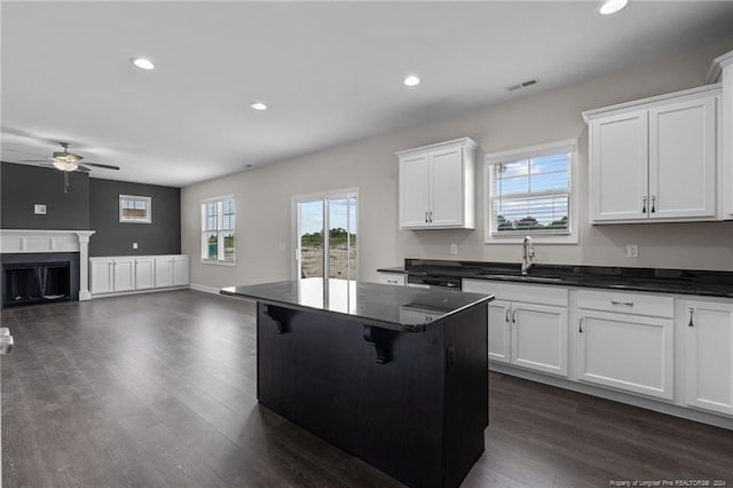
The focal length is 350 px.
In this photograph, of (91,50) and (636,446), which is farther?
(91,50)

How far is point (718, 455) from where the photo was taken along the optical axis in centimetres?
207

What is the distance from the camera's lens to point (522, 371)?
320 cm

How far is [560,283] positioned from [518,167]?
1415 mm

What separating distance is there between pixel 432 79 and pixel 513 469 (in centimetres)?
307

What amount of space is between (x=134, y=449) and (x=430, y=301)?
6.44 feet

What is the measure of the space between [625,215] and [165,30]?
148 inches

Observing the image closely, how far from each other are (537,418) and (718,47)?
312 centimetres

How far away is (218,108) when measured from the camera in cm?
393

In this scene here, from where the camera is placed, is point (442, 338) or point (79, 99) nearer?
point (442, 338)

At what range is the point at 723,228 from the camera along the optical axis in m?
2.69

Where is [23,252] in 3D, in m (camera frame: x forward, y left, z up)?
(6.43, 6.25, -0.16)

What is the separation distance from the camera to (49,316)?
5660 mm

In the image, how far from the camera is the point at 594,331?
275 centimetres

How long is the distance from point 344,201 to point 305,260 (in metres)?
1.36

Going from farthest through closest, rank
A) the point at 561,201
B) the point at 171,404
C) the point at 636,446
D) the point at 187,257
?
the point at 187,257
the point at 561,201
the point at 171,404
the point at 636,446

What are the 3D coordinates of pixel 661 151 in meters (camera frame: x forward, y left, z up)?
(2.68, -2.23, 0.70)

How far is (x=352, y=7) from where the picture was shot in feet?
7.49

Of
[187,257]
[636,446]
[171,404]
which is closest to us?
[636,446]

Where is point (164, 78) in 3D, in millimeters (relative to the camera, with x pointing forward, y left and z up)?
(3205, 1834, 1502)

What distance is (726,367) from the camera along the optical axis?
7.47ft

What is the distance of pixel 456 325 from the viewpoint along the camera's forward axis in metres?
1.78
